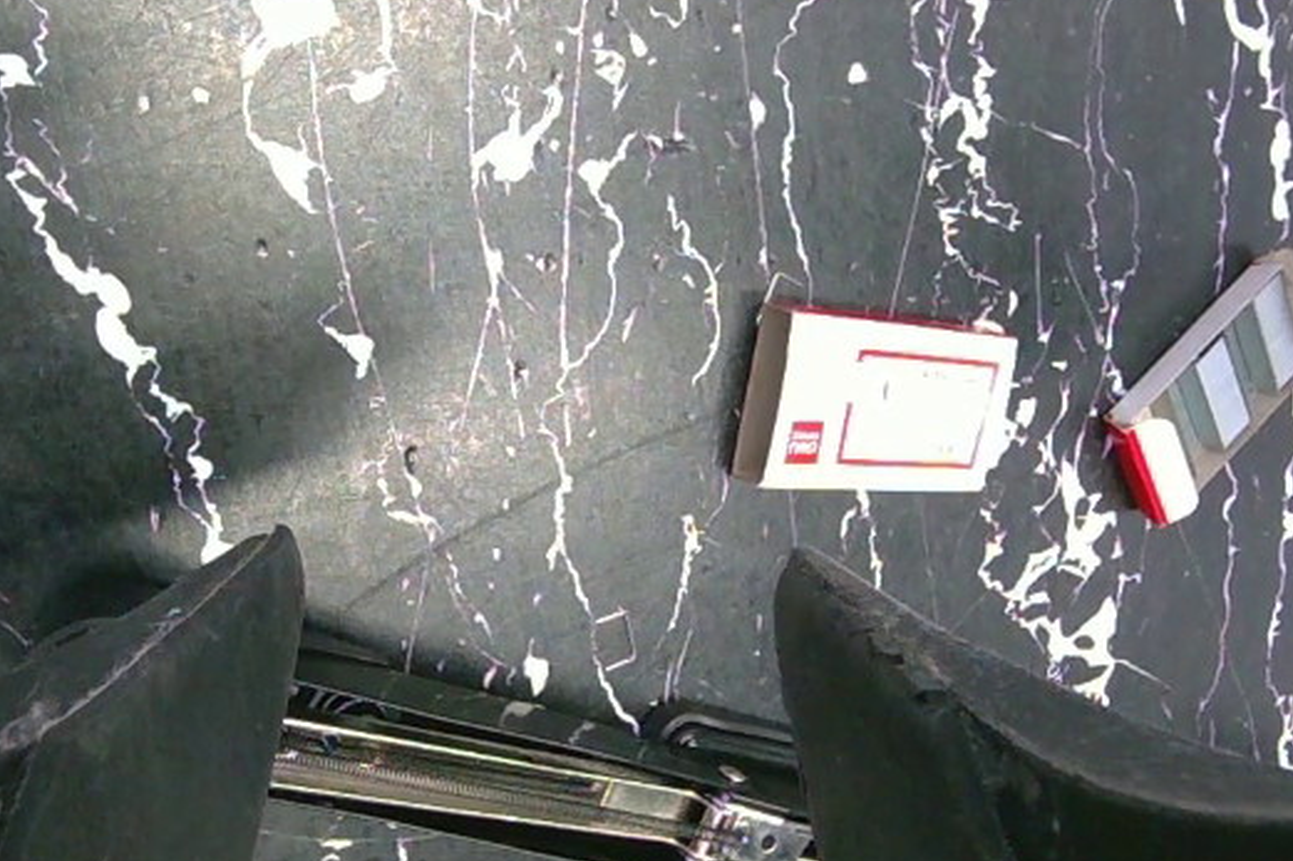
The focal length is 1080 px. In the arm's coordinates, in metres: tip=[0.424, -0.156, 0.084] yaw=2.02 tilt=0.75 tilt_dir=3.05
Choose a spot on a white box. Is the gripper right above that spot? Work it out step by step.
White box: pixel (877, 400)
Going straight down, the gripper lands at: (386, 445)
Error right in the picture: about 0.110 m
Error up in the picture: about 0.001 m
Picture right, in the arm's axes = (cos(yaw), sin(yaw)) = (cos(2.02), sin(2.02)) = (-0.434, 0.901)
Picture up, in the arm's axes = (-sin(yaw), cos(yaw)) = (-0.901, -0.434)
Move = error right * picture right + error up * picture up = 0.110 * (-0.434, 0.901) + 0.001 * (-0.901, -0.434) = (-0.049, 0.099) m
New position = tip + move = (0.424, -0.156) + (-0.049, 0.099) = (0.375, -0.057) m
Distance to move = sqrt((-0.049)^2 + 0.099^2) = 0.110 m
Lined up (within 0.02 m)? 0.110 >= 0.02, so no
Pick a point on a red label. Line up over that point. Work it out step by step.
Red label: pixel (802, 445)
Going straight down, the gripper lands at: (386, 445)
Error right in the picture: about 0.091 m
Error up in the picture: about -0.007 m
Picture right, in the arm's axes = (cos(yaw), sin(yaw)) = (cos(2.02), sin(2.02)) = (-0.434, 0.901)
Picture up, in the arm's axes = (-sin(yaw), cos(yaw)) = (-0.901, -0.434)
Move = error right * picture right + error up * picture up = 0.091 * (-0.434, 0.901) + (-0.007) * (-0.901, -0.434) = (-0.033, 0.085) m
New position = tip + move = (0.424, -0.156) + (-0.033, 0.085) = (0.391, -0.071) m
Distance to move = sqrt((-0.033)^2 + 0.085^2) = 0.091 m
Lined up before moving (within 0.02 m)? 0.091 >= 0.02, so no
